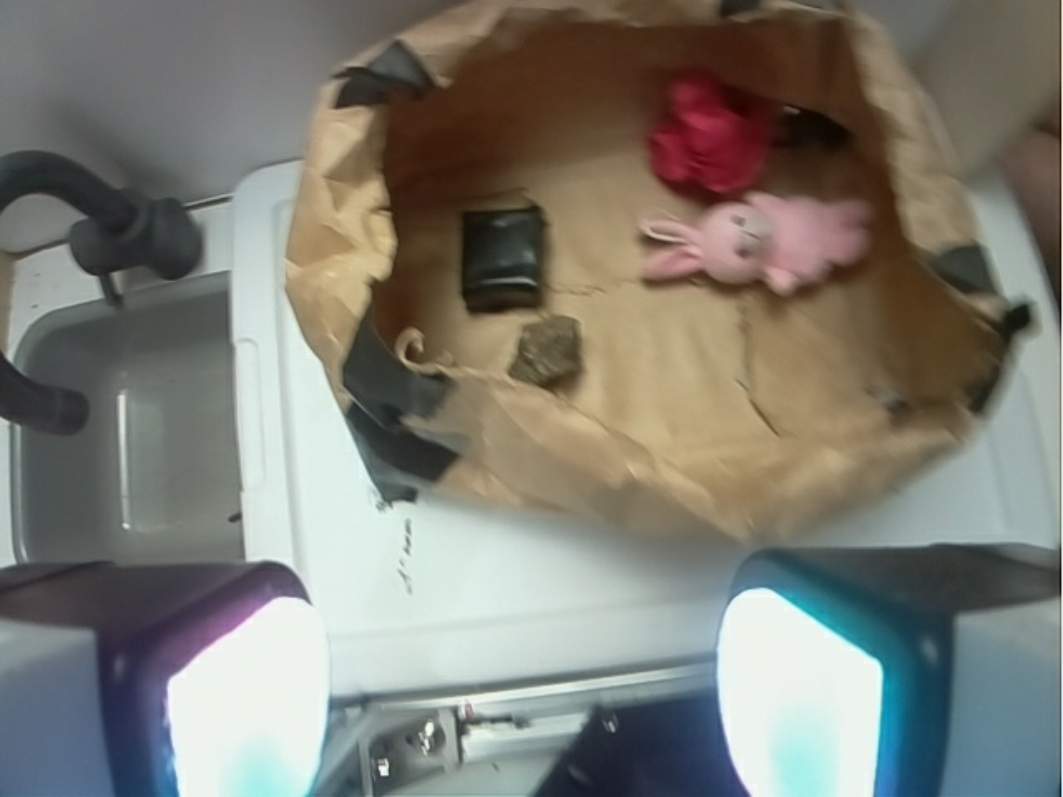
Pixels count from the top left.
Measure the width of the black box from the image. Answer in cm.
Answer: 4.2
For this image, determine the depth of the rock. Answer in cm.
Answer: 25.6
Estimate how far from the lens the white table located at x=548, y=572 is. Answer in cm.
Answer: 26.8
